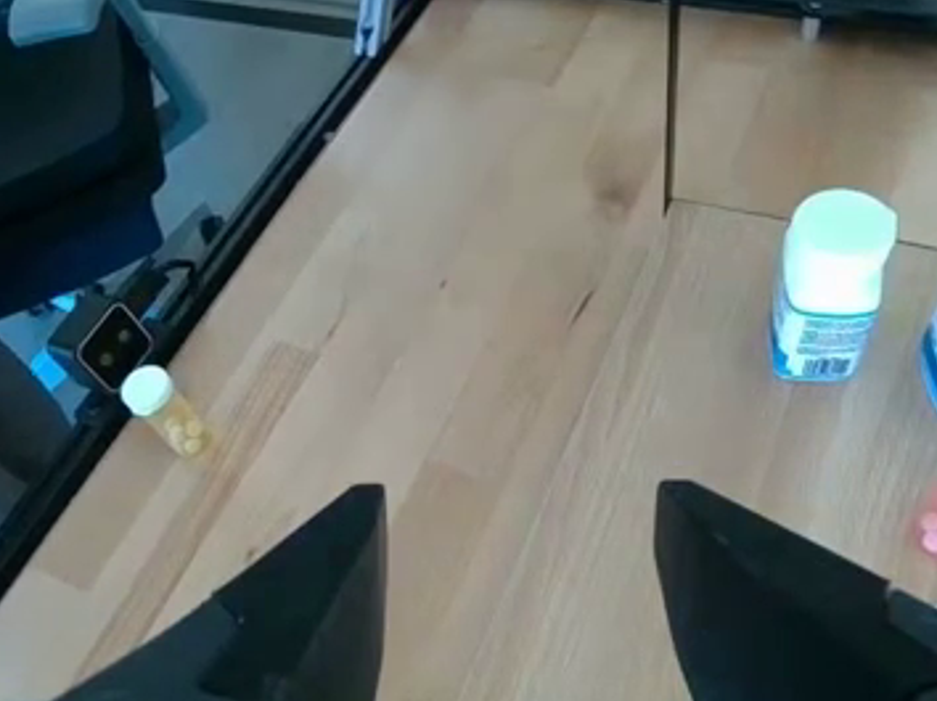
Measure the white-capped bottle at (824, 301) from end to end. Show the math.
Actual size ≈ 8.6 cm
Edges: (804, 378), (853, 191)
Size in pixels = √((853 - 804)² + (378 - 191)²) = 193 px
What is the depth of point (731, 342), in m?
0.423
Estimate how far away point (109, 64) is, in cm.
105.5
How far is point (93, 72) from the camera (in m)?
1.051
